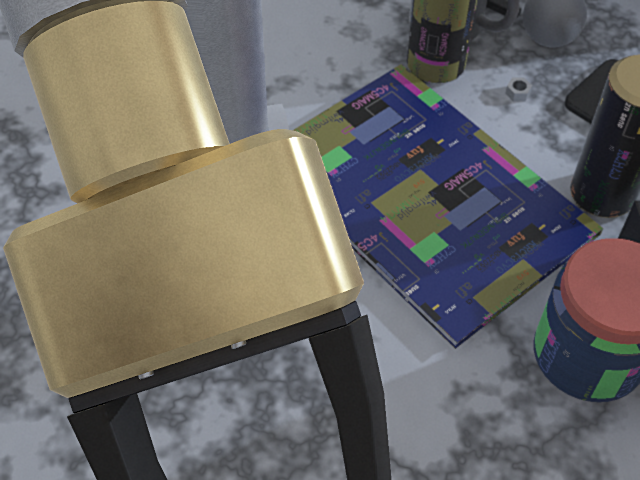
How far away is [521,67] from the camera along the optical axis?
85.1cm

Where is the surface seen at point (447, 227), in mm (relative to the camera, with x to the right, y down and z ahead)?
(100, -10, 735)

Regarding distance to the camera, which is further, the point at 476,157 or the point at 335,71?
the point at 335,71

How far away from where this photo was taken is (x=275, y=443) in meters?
0.642

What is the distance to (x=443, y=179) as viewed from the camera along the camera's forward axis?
0.763m

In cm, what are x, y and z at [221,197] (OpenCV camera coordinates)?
(-3.0, -1.3, 29.0)

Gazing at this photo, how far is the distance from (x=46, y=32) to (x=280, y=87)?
545 mm

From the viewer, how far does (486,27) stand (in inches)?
33.39

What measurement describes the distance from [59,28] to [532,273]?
0.490 meters

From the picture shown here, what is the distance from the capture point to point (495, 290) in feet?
2.302

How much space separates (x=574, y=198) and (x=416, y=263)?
147 millimetres

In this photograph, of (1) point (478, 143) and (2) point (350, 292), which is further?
(1) point (478, 143)

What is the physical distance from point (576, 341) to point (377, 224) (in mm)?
193

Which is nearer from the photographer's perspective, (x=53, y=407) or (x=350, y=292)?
(x=350, y=292)

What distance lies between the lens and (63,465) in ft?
2.076

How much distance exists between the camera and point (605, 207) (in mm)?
738

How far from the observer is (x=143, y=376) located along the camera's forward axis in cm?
30.4
